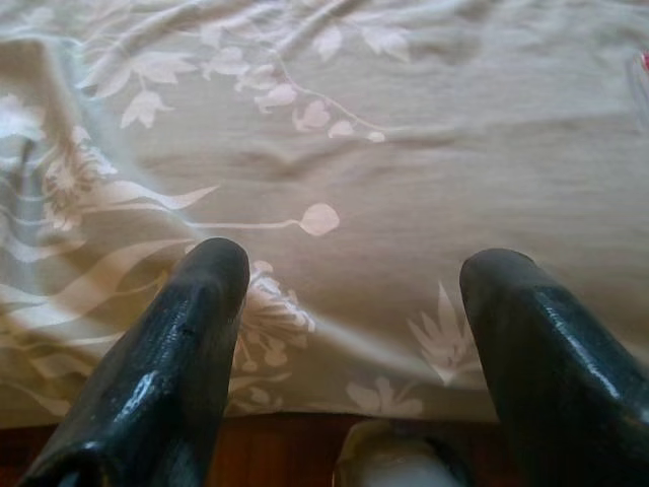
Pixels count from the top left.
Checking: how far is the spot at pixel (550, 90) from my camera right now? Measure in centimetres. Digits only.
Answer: 27.1
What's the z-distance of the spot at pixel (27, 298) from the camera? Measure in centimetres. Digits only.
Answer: 21.9
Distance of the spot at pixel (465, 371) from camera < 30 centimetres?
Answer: Yes.
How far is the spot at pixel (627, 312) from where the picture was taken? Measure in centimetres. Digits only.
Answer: 22.6
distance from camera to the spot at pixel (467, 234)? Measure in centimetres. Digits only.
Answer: 23.0
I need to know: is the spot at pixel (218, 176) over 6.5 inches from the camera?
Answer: Yes.
